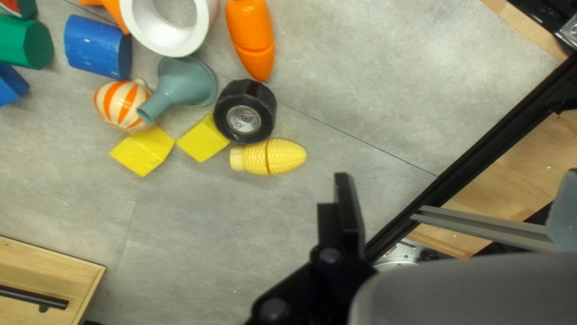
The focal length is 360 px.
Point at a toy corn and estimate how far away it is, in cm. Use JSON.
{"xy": [268, 157], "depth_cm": 36.2}
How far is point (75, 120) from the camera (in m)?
0.38
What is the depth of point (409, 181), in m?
0.42
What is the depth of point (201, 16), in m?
0.26
